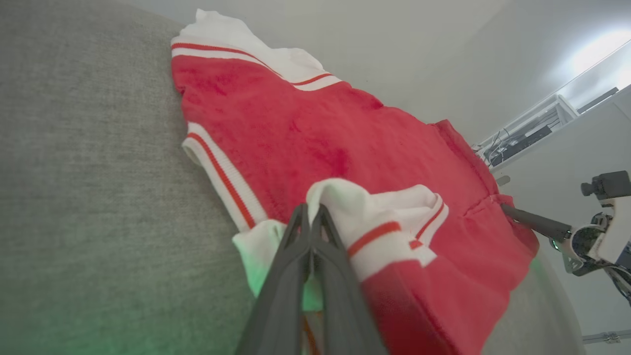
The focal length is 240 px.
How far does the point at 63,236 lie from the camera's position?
81 mm

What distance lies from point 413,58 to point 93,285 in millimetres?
539

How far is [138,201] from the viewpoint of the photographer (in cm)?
10.1

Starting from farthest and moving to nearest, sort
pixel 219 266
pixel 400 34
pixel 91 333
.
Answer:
pixel 400 34 > pixel 219 266 > pixel 91 333

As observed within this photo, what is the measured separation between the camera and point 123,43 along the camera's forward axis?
0.156 metres

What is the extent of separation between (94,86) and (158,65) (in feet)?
0.146

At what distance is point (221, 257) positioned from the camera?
104mm

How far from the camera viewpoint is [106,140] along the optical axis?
10.9cm

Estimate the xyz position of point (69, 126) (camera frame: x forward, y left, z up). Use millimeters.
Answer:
(104, 112, 19)

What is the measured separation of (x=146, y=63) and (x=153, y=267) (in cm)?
13.4

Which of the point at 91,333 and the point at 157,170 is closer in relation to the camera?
the point at 91,333

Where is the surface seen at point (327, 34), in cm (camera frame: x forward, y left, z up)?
(37.6, -1.8, 21.1)

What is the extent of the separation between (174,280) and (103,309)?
0.073ft

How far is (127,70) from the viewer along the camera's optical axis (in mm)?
142

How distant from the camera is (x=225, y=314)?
9.2 cm

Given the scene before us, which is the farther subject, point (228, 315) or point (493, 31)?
point (493, 31)

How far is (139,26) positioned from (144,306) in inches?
7.69

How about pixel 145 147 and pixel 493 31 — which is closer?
pixel 145 147

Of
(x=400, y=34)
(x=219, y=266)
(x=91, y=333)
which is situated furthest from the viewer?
(x=400, y=34)

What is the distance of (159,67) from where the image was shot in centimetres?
15.7

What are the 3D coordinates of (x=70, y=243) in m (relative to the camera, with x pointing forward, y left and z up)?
(0.081, 0.087, -0.027)

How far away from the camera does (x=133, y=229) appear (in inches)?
3.69

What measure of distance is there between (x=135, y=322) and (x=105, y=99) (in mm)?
111
